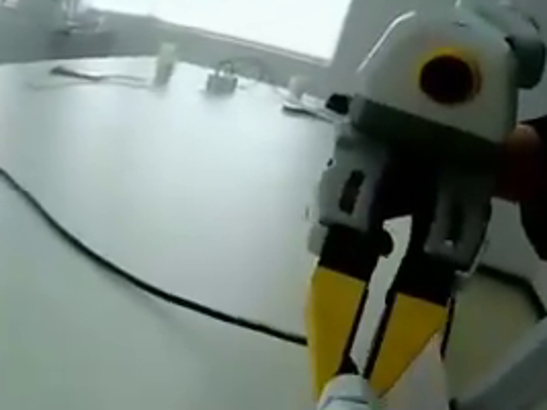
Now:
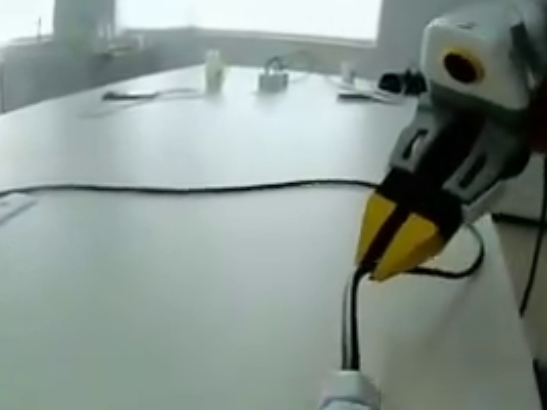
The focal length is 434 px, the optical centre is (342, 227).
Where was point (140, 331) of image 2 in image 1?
[47, 318]
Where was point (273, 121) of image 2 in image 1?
[215, 123]
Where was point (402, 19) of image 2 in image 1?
[361, 43]
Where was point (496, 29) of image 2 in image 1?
moved
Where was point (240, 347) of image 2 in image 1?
[148, 350]
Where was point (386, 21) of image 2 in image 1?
[345, 43]
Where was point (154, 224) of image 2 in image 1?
[78, 208]
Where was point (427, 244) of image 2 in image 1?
moved
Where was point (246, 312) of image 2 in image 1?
[159, 314]
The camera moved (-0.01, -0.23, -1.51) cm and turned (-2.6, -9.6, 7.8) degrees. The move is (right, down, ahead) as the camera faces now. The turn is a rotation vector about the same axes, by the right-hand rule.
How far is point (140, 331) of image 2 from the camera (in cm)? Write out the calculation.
In image 1: (47, 318)
Lens distortion: too large to triangulate
Depth ≈ 29.0 cm
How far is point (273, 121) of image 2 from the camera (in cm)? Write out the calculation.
In image 1: (215, 123)
Lens distortion: too large to triangulate
Depth ≈ 93.4 cm
